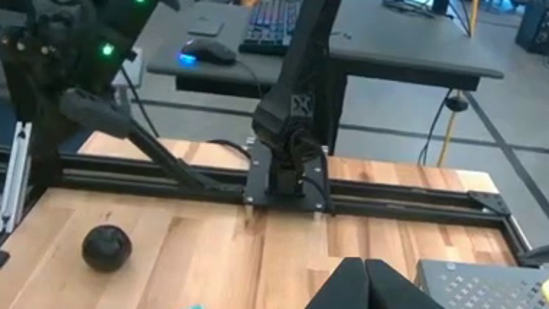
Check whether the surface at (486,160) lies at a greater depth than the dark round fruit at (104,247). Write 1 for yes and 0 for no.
1

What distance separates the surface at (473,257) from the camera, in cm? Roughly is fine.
68 cm

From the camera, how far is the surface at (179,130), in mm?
2828 mm

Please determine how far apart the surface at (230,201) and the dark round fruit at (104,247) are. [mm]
216 mm

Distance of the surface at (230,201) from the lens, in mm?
752 mm

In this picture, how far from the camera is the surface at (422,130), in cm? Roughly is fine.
304 cm

